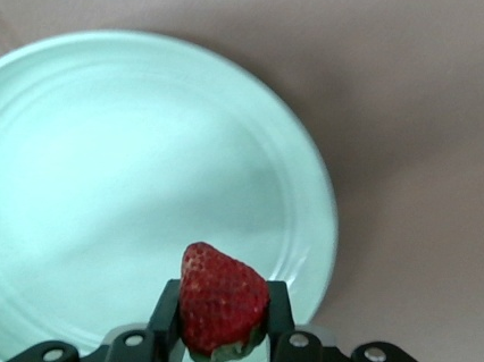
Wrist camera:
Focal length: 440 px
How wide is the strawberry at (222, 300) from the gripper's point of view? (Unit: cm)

Approximately 2.8 cm

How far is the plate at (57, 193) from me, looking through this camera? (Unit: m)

Approximately 0.221 m

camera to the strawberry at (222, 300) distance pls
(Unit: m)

Approximately 0.133 m

